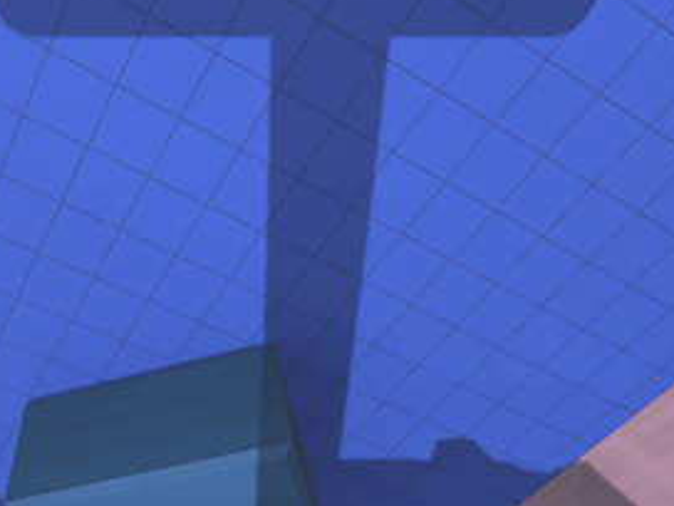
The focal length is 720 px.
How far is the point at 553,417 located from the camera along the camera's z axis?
5.84 inches

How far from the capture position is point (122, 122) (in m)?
0.10

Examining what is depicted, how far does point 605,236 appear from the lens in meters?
0.13

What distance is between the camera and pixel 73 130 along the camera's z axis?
10.1cm

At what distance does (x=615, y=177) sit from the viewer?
0.12m

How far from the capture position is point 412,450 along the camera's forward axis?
147 millimetres

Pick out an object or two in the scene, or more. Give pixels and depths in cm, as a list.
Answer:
- block [174,499]: 10.6 cm

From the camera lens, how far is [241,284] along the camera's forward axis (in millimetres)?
120
